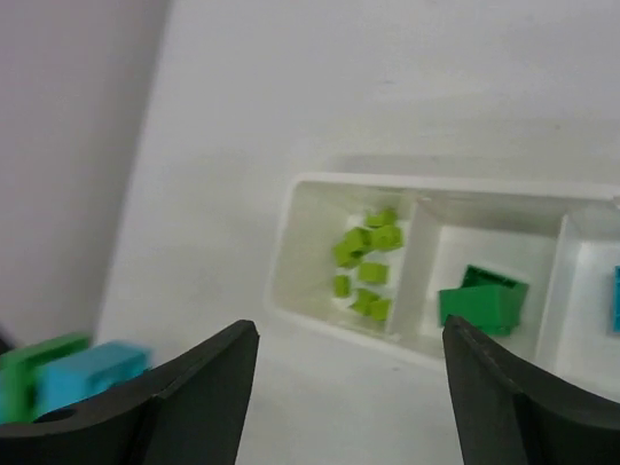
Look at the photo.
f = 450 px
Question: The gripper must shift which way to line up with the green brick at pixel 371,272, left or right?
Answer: Right

